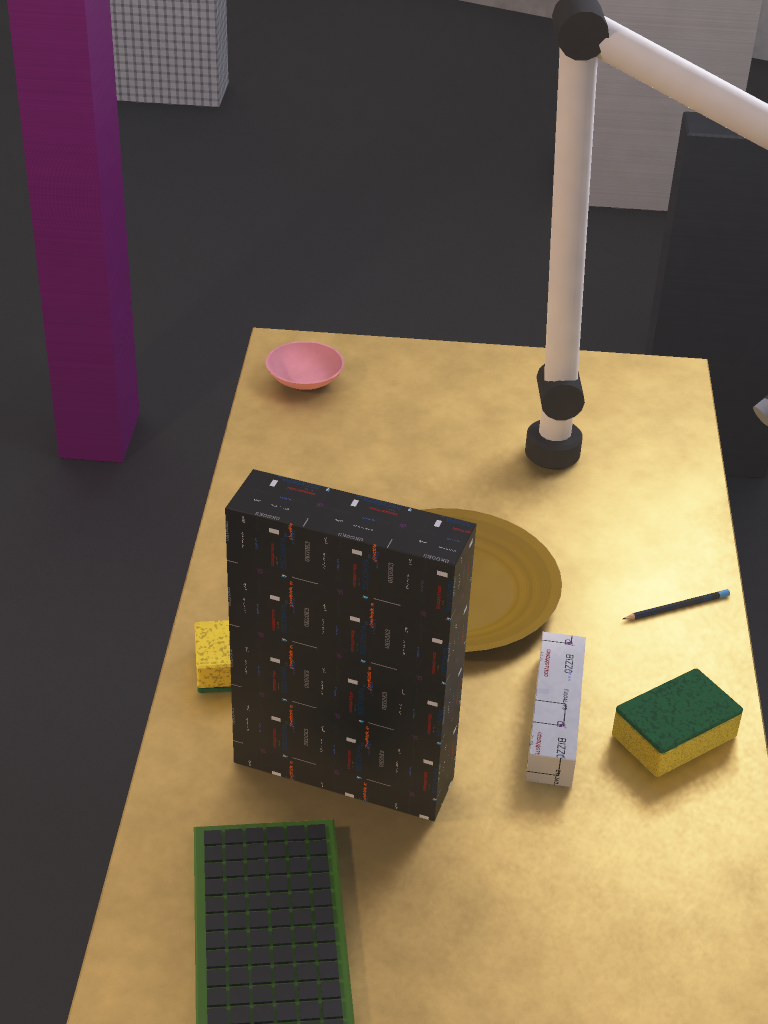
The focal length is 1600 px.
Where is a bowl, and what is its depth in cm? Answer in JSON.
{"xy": [304, 364], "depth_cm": 211.3}
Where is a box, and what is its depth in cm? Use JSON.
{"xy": [347, 640], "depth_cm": 140.6}
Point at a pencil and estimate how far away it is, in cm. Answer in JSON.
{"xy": [678, 604], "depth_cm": 175.5}
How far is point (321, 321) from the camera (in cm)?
362.8
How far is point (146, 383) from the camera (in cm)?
340.6
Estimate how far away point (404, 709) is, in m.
1.432
